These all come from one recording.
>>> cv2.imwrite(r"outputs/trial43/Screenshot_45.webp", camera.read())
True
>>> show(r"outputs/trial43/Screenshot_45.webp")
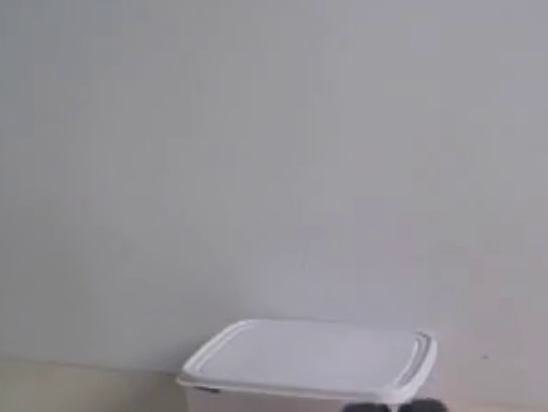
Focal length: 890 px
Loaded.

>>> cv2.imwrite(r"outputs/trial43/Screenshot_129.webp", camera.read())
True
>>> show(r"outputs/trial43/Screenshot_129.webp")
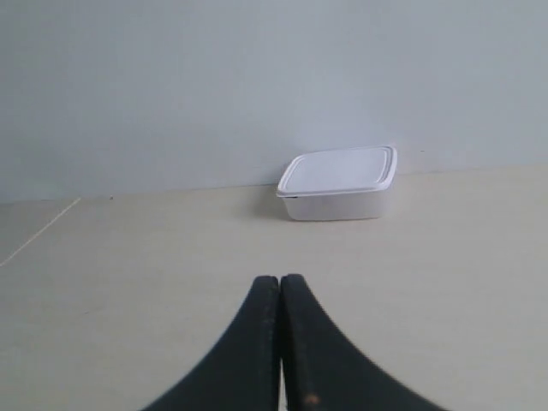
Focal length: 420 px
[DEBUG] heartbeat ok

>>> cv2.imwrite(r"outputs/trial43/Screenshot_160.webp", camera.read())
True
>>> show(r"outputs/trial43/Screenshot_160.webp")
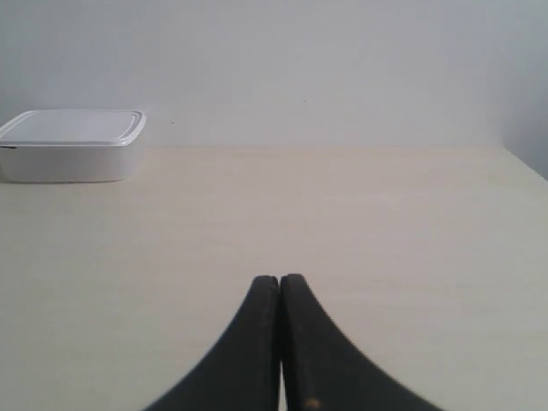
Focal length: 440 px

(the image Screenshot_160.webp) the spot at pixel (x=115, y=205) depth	0.546 meters
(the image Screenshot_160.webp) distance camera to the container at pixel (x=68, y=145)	0.566 meters
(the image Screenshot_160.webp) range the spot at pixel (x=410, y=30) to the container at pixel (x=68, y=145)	0.502 meters
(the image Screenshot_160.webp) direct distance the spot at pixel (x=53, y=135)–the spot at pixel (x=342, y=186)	0.395 meters
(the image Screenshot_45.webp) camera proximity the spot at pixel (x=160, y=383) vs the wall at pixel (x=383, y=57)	the wall at pixel (x=383, y=57)
